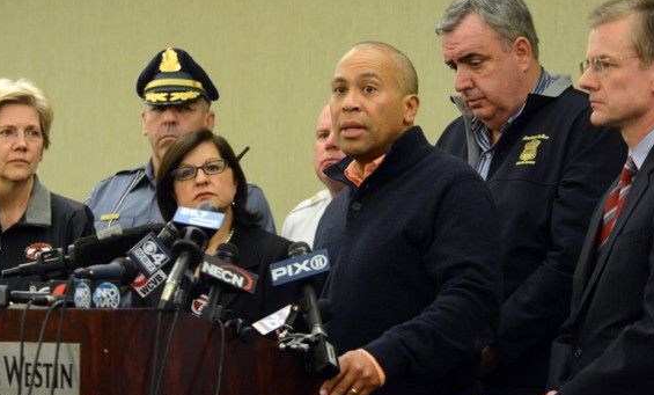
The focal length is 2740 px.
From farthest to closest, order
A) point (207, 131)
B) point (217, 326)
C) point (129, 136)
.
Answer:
point (129, 136) → point (207, 131) → point (217, 326)

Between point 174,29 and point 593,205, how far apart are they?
5601 millimetres

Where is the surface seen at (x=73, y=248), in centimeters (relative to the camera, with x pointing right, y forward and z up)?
(-51, 547, -10)

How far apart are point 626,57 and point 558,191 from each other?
971mm

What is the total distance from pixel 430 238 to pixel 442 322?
38 centimetres

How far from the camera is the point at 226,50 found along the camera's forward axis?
12061 mm

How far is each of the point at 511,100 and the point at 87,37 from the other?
5.59 m

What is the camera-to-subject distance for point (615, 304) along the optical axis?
5.88 metres

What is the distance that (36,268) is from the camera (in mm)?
5415

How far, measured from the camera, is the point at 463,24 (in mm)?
7610

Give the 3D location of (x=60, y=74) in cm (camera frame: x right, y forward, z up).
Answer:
(-126, 1297, 58)

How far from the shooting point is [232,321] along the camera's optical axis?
5.19 m

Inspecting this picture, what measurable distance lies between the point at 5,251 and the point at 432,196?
1.87 metres

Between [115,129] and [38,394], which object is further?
[115,129]

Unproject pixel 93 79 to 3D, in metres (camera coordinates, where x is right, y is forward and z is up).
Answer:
(-1.09, 12.84, 0.55)

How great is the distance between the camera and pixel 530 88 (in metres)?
7.64

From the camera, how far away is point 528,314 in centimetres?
684

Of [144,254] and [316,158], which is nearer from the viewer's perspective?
[144,254]

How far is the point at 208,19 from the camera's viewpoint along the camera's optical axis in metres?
12.2

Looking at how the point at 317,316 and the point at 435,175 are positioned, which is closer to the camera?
the point at 317,316

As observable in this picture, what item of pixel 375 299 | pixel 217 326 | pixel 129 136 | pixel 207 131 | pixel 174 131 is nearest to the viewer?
pixel 217 326

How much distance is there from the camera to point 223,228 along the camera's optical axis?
7.17 m

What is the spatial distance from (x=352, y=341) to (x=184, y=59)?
356 centimetres
